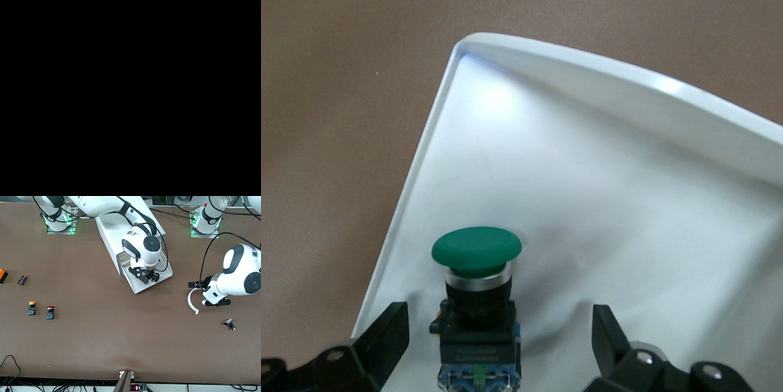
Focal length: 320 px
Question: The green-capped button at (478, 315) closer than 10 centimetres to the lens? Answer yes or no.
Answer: no

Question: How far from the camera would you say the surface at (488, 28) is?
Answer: 21.5 centimetres

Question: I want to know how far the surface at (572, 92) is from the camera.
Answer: 15.2 centimetres

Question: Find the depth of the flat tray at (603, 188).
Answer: 18.0 centimetres

